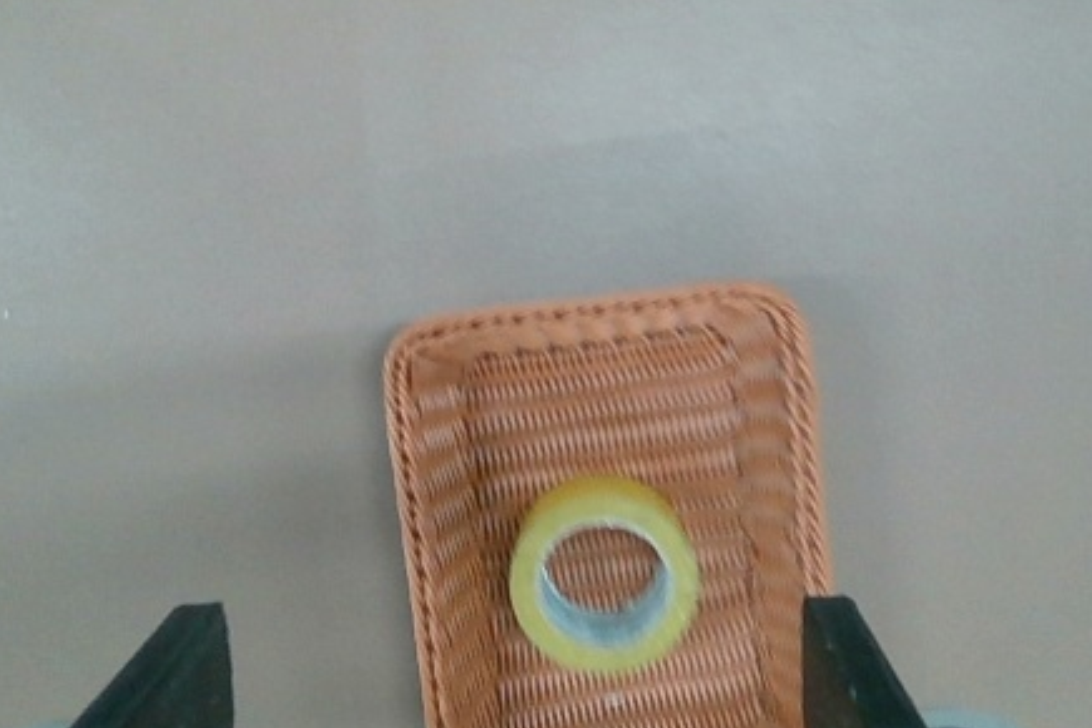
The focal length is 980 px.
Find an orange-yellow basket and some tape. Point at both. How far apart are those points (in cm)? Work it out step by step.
Orange-yellow basket: pixel (679, 390), depth ≈ 61.1 cm
Tape: pixel (593, 641), depth ≈ 59.1 cm
Difference across the image ≈ 16.0 cm
Depth difference = 61.1 − 59.1 = 2.0 cm
Straight-line distance = √(difference across the image² + depth difference²) = √(16.0² + 2.0²) = 16.1 cm
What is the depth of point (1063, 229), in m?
0.605
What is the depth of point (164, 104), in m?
0.603
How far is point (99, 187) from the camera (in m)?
0.606
